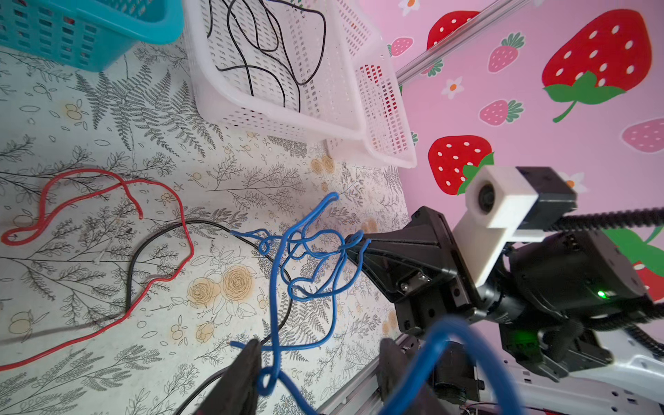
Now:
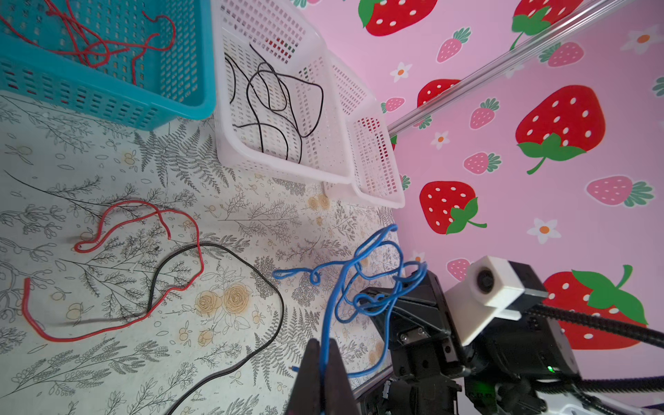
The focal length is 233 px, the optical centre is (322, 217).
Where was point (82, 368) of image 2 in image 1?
[44, 392]
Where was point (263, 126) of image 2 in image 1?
[251, 69]
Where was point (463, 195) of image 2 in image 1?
[477, 150]
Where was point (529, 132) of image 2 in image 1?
[559, 72]
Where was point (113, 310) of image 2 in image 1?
[78, 315]
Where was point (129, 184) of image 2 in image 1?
[78, 147]
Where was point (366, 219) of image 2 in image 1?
[373, 182]
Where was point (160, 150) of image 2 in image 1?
[118, 101]
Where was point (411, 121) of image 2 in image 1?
[419, 67]
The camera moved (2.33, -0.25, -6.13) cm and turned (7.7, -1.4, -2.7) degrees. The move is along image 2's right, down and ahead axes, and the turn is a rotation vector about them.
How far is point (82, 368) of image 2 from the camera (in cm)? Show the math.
Match in image 1: (44, 392)
Lens distortion: small, but non-square pixels can throw off triangulation
Depth ≈ 21.1 cm
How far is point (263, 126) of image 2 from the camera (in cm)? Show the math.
Match in image 1: (251, 69)
Lens distortion: small, but non-square pixels can throw off triangulation
Depth ≈ 45.1 cm
